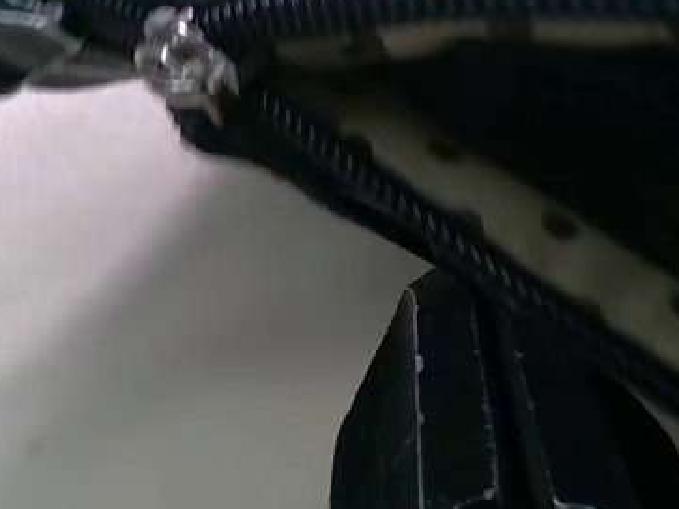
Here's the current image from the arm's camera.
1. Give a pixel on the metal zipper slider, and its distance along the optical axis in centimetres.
(180, 55), 7.0 cm
